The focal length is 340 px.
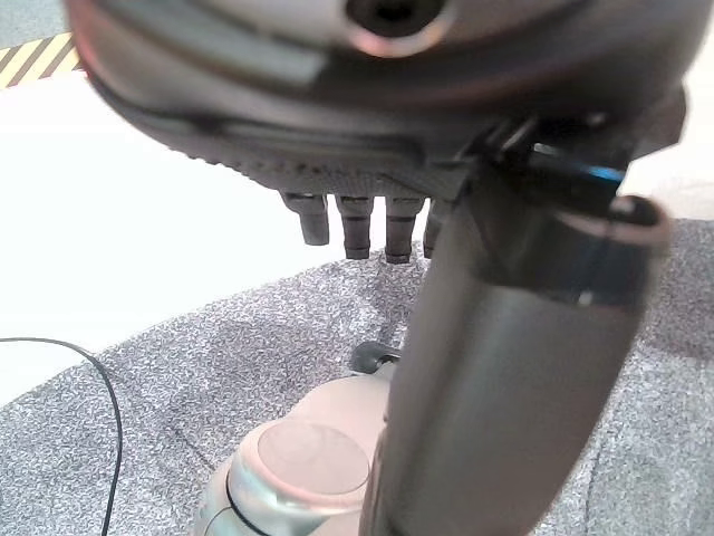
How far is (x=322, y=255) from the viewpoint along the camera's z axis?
0.507m

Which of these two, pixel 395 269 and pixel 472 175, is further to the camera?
pixel 395 269

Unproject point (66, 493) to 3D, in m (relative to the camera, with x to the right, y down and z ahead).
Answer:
(-0.426, 0.294, 0.465)

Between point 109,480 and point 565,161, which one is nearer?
point 565,161

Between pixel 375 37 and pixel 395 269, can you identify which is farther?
pixel 395 269

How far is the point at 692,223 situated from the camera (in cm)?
51.3

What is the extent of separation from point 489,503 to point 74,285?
2.076 feet

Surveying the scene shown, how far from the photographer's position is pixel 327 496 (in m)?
0.149

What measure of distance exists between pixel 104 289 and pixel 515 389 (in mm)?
607

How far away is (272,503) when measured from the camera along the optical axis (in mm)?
147

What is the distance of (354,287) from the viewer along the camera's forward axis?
50.2cm

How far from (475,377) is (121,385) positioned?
0.582 m

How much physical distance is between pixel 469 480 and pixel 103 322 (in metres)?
0.592

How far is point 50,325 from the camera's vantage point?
492 mm

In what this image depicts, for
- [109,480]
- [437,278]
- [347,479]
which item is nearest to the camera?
[437,278]

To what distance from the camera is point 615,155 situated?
6.0cm

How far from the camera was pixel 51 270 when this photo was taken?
500 mm

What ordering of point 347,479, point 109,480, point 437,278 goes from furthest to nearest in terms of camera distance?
point 109,480 > point 347,479 > point 437,278

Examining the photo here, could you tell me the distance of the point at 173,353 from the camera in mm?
488

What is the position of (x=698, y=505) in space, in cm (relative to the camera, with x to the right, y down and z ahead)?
(47.0, 32.0, 47.2)

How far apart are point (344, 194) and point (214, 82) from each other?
47 millimetres

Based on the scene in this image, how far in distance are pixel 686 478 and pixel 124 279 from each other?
86.5 cm

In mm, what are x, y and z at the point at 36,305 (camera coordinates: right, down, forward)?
(-494, 34, 495)
